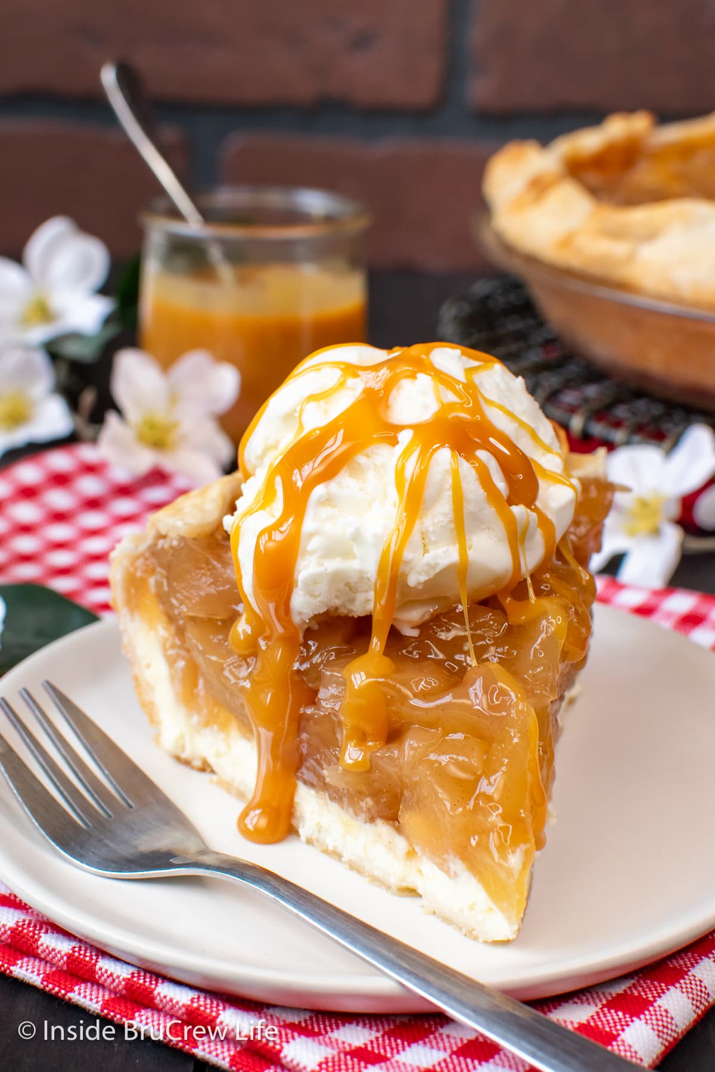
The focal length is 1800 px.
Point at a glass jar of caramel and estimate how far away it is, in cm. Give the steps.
Pixel: (253, 283)
Endpoints: (139, 320), (362, 249)
Span in pixels = sqrt((362 - 139)^2 + (320 - 249)^2) = 234 px
True span: about 7.7 cm
Distance = focal length * true span / span in pixels = 1800 * 7.7 / 234 = 59.2 cm
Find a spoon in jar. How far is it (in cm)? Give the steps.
Pixel: (151, 155)
Endpoints: (104, 64), (229, 282)
Span in pixels = sqrt((229 - 104)^2 + (282 - 64)^2) = 251 px
True span: about 8.6 cm
Distance = focal length * true span / span in pixels = 1800 * 8.6 / 251 = 61.7 cm
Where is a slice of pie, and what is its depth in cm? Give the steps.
Pixel: (378, 623)
Endpoints: (369, 348), (390, 889)
Span in pixels = sqrt((390 - 369)^2 + (889 - 348)^2) = 541 px
True span: about 11.5 cm
Distance = focal length * true span / span in pixels = 1800 * 11.5 / 541 = 38.3 cm
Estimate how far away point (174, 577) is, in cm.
41.8
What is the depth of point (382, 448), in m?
0.381
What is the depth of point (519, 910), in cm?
35.3
